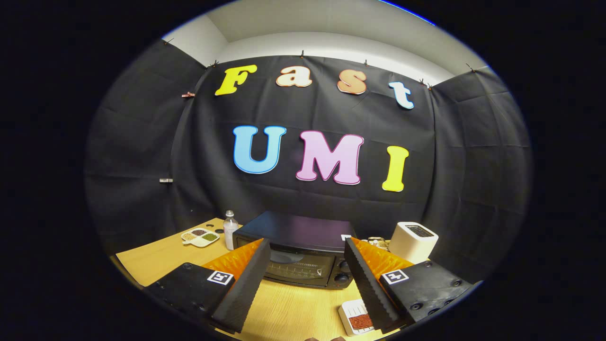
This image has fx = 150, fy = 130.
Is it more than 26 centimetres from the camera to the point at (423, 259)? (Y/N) Y.
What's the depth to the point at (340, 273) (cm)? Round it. 31 centimetres.
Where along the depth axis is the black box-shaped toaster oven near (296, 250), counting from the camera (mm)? 320 millimetres.
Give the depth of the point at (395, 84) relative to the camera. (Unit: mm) 840 millimetres.
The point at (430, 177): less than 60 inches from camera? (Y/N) Y.
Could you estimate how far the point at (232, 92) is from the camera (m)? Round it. 0.84 metres.
